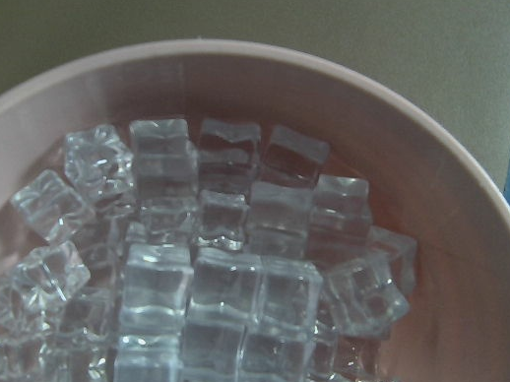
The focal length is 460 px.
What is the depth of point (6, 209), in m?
0.161
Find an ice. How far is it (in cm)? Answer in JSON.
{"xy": [49, 206], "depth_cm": 16.2}
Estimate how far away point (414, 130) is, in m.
0.126
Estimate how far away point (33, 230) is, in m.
0.165
